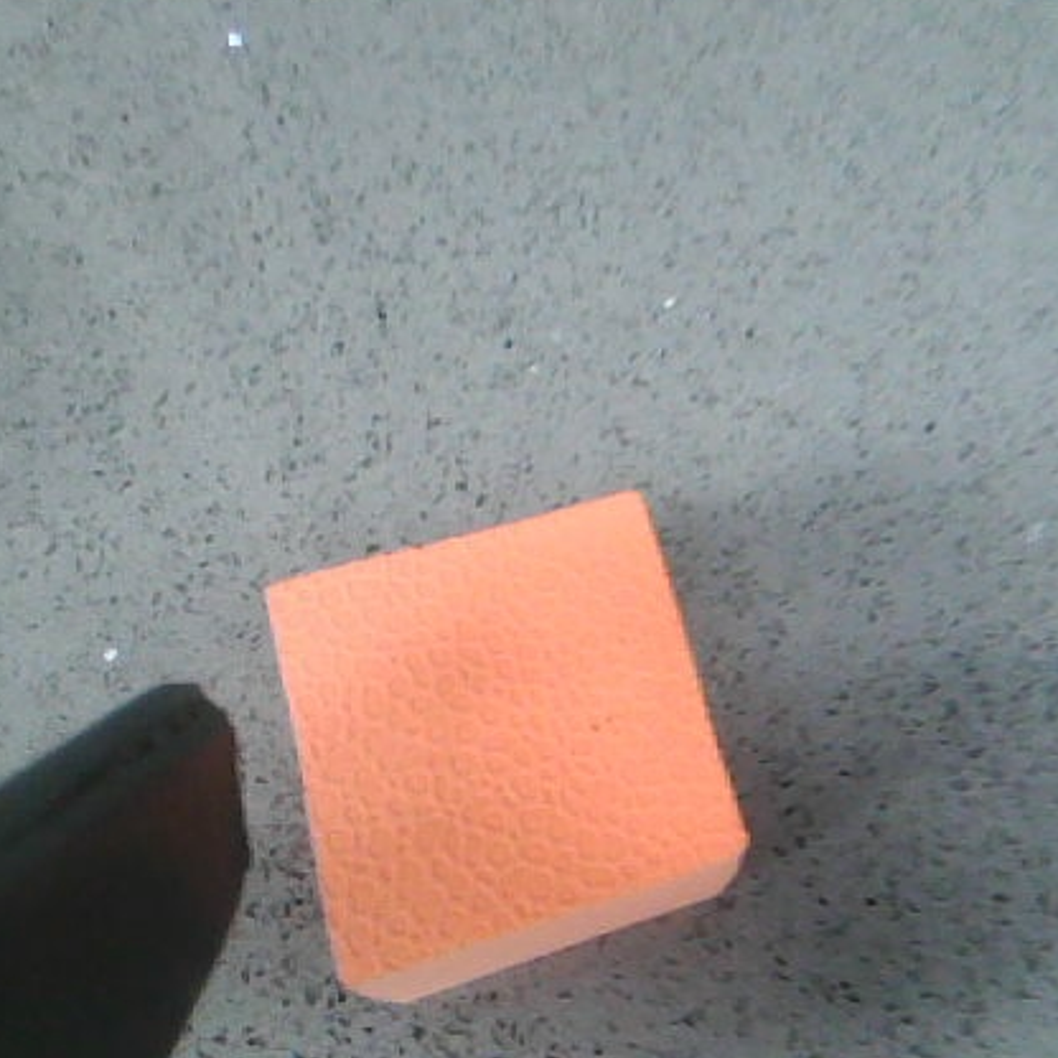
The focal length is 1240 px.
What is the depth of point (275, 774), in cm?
23.6
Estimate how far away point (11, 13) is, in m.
0.308
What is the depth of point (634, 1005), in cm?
22.4
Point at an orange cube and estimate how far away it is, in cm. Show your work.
Location: (520, 792)
Endpoints: (307, 800), (704, 698)
Apparent size = √((704 − 307)² + (800 − 698)²) = 410 px
Physical size ≈ 5.8 cm
Depth = focal length × physical size / apparent size = 1240 × 5.8 / 410 = 17.5 cm
